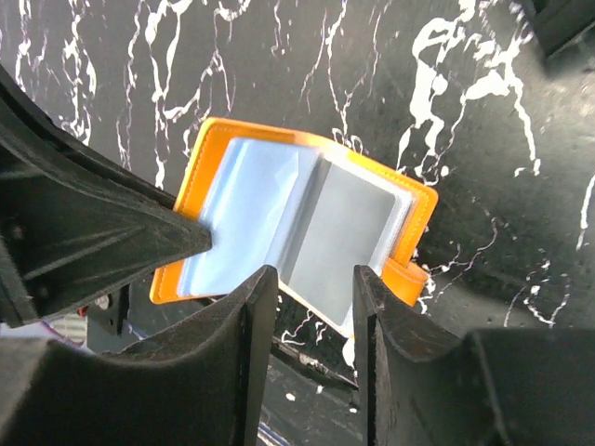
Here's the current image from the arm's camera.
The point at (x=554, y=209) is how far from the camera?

About 176 mm

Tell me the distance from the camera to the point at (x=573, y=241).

About 173 mm

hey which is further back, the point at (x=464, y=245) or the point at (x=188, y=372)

The point at (x=464, y=245)

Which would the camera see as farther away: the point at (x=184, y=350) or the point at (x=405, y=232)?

The point at (x=405, y=232)

